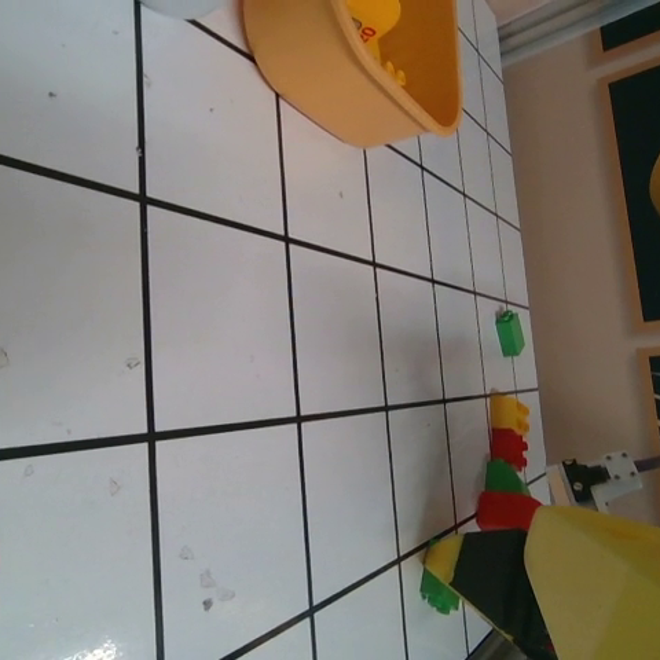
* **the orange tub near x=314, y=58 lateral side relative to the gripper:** Right
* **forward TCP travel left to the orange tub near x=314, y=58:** 24 cm
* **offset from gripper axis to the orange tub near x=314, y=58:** Right: 3 cm, up: 8 cm
